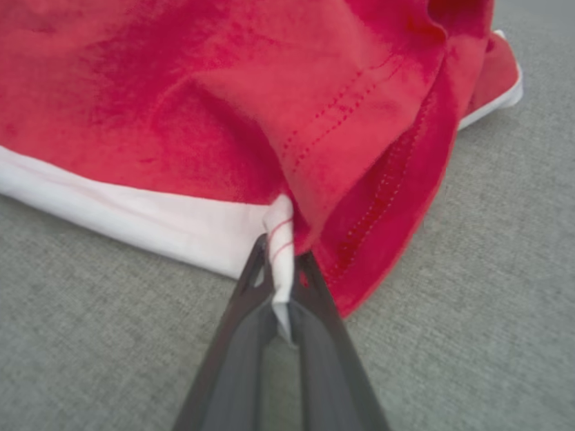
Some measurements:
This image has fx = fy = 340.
Operator: What's the camera's distance to the surface at (435, 75)? In centimeters, please. Just the number.
Robot: 10.8
Operator: For this image, determine the depth of the surface at (307, 63). In centimeters, please. Just the number.
Robot: 10.1
Operator: depth from camera for the surface at (93, 382)
In centimeters, please. Just the number.
Robot: 8.6
